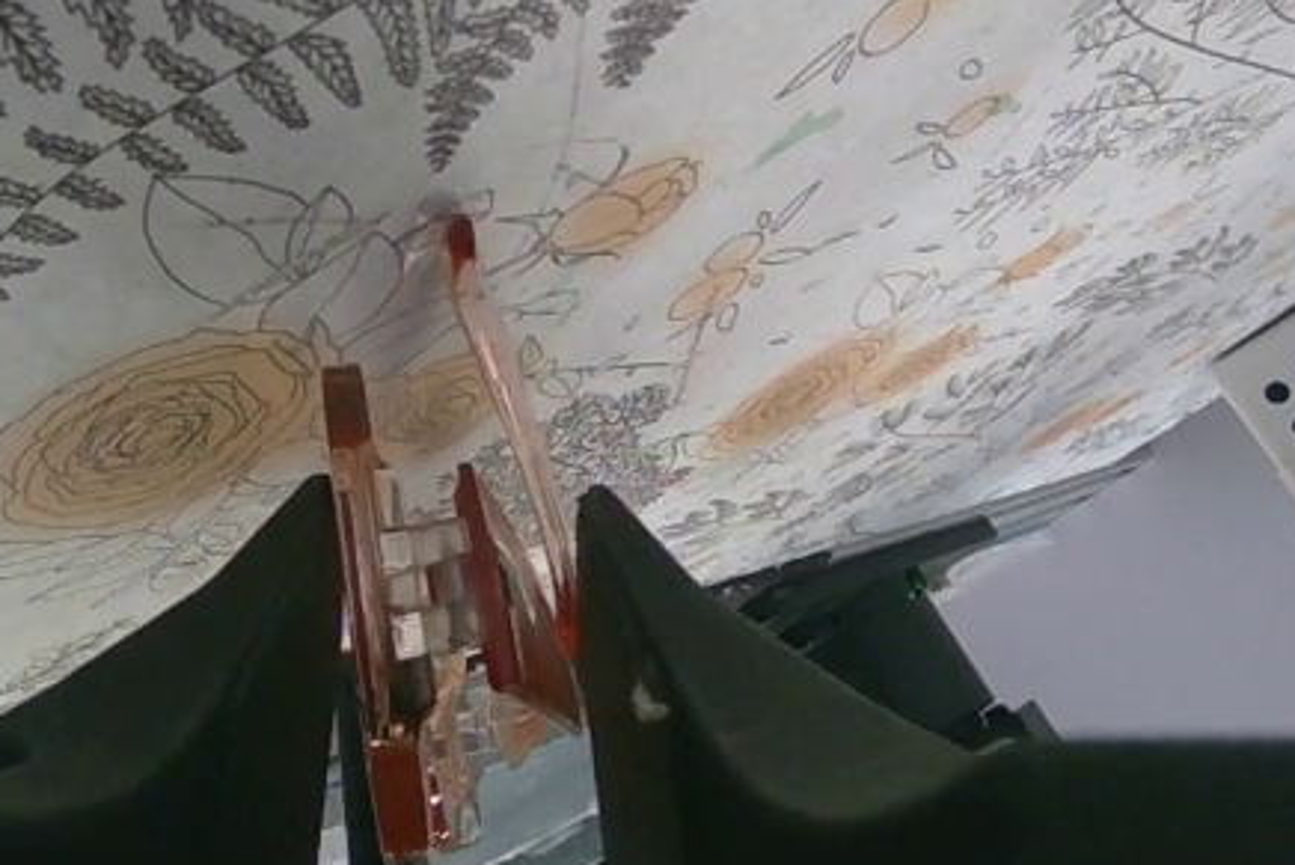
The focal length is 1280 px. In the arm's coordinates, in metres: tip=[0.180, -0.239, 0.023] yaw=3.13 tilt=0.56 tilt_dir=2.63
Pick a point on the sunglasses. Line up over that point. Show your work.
Sunglasses: pixel (390, 655)
Where the gripper would land: (463, 501)
Offset right in the picture ≈ -0.016 m
Offset up in the picture ≈ 0.007 m, after correcting for the viewing angle (in raw pixels, the point is below the landing spot)
Picture right, in the arm's axes = (cos(yaw), sin(yaw)) = (cos(3.13), sin(3.13)) = (-1.000, 0.012)
Picture up, in the arm's axes = (-sin(yaw), cos(yaw)) = (-0.012, -1.000)
Move = offset right * picture right + offset up * picture up = -0.016 * (-1.000, 0.012) + 0.007 * (-0.012, -1.000) = (0.016, -0.007) m
Target = tip + move = (0.180, -0.239) + (0.016, -0.007) = (0.196, -0.246) m
Length of the move = sqrt(0.016^2 + (-0.007)^2) = 0.017 m
Lined up before the move (within 0.02 m)? 0.017 < 0.02, so yes
